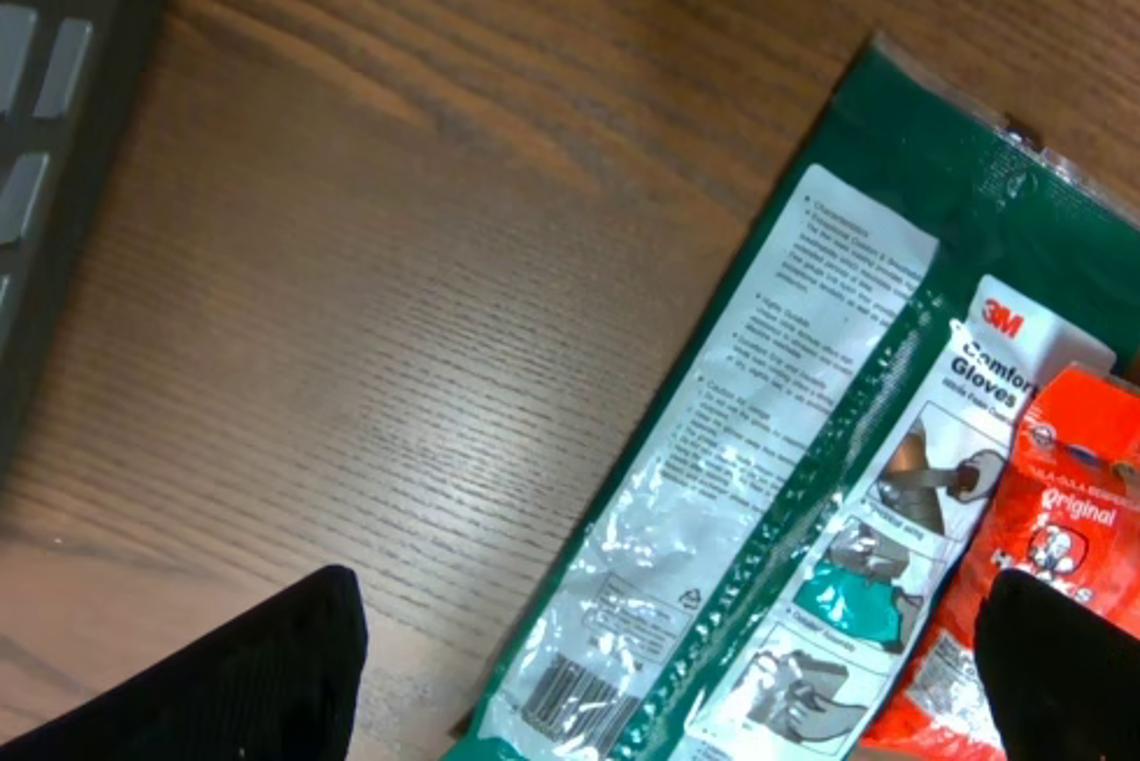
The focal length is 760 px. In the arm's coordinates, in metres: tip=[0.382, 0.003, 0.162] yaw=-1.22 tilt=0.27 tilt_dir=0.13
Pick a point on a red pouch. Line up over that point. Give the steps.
Red pouch: at (1127, 531)
Going straight down, the gripper lands at: (634, 346)
Gap right in the picture ≈ 0.162 m
Gap up in the picture ≈ -0.056 m
Picture right, in the arm's axes = (cos(yaw), sin(yaw)) = (cos(-1.22), sin(-1.22)) = (0.344, -0.939)
Picture up, in the arm's axes = (-sin(yaw), cos(yaw)) = (0.939, 0.344)
Move = gap right · picture right + gap up · picture up = 0.162 · (0.344, -0.939) + (-0.056) · (0.939, 0.344) = (0.003, -0.171) m
Goal = tip + move = (0.382, 0.003) + (0.003, -0.171) = (0.385, -0.168) m
Distance to move = √(0.003² + (-0.171)²) = 0.171 m
Lined up before the move (within 0.02 m)? 0.171 ≥ 0.02, so no
